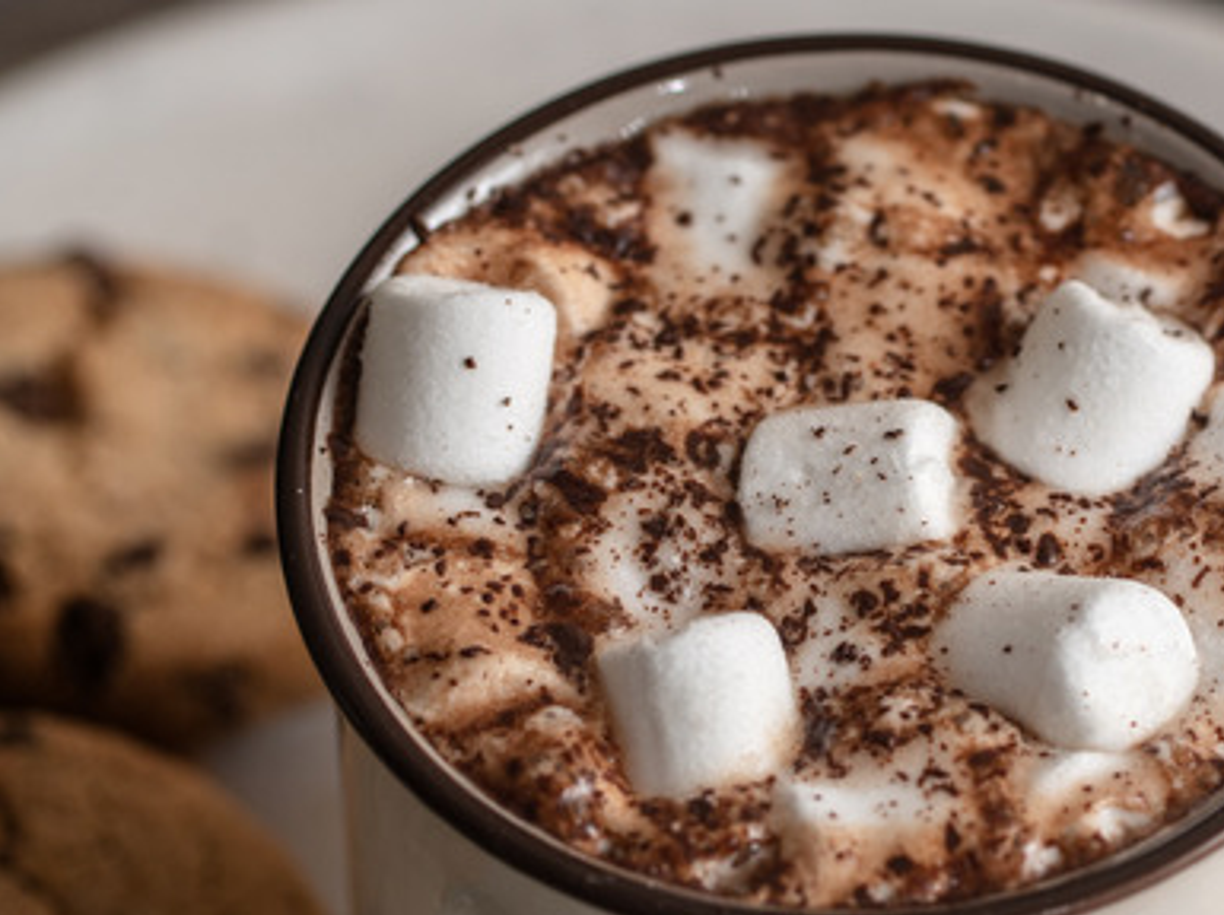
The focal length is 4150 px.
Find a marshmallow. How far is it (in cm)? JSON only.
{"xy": [1072, 656], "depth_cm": 27.1}
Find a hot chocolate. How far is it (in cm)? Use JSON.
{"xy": [850, 494], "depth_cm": 28.3}
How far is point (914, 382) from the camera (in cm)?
29.3
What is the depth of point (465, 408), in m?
0.281
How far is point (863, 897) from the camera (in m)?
0.267
